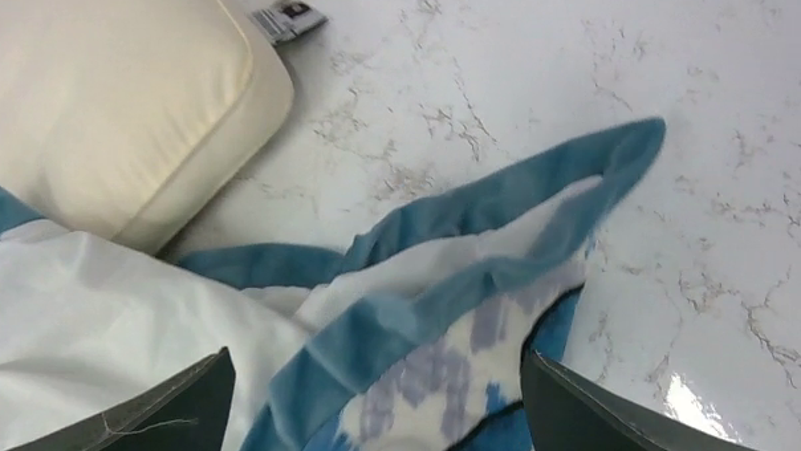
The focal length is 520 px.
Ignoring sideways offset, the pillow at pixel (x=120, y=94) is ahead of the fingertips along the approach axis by 222 mm.
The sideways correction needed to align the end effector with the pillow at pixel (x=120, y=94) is 158 mm to the left.
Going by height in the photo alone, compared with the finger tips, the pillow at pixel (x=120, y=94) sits higher.
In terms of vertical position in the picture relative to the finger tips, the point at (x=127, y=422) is further down.
